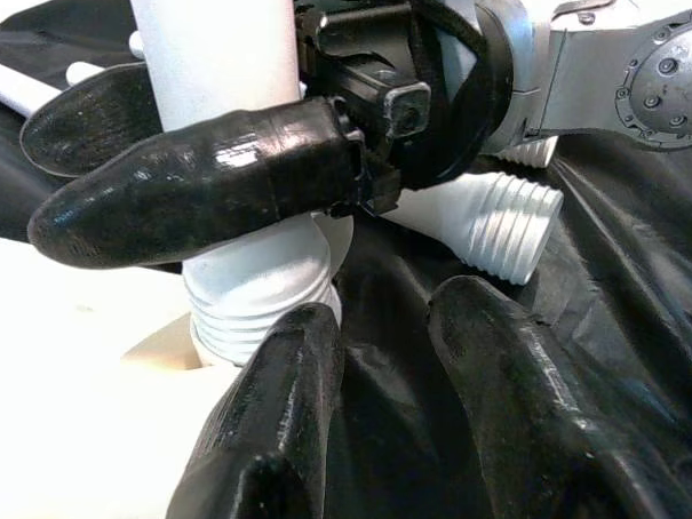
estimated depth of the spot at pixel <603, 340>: 0.22m
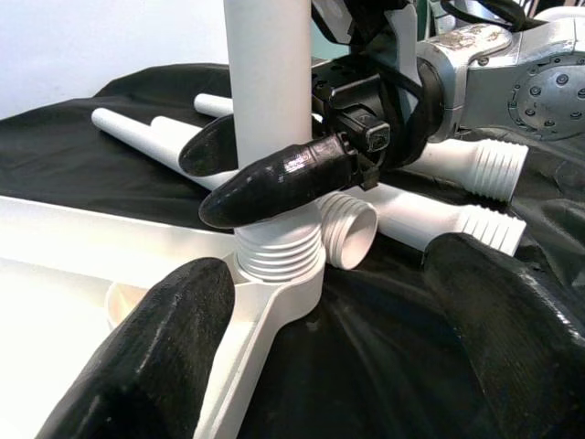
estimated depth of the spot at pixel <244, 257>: 0.19m
